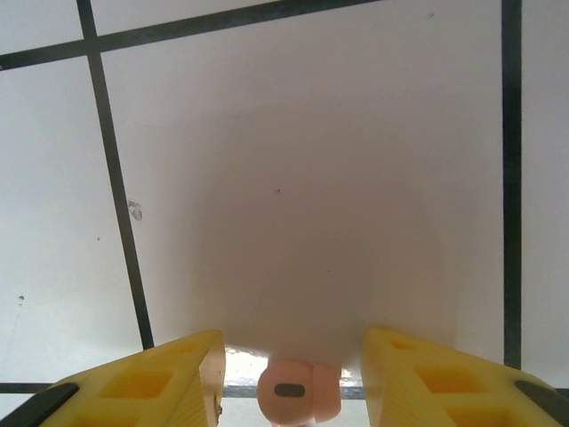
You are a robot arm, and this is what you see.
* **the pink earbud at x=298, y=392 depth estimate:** 9 cm
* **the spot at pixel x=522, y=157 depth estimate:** 8 cm
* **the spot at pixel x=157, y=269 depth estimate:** 10 cm
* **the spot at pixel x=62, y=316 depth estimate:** 11 cm
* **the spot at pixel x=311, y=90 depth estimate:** 8 cm
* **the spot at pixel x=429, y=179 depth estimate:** 8 cm
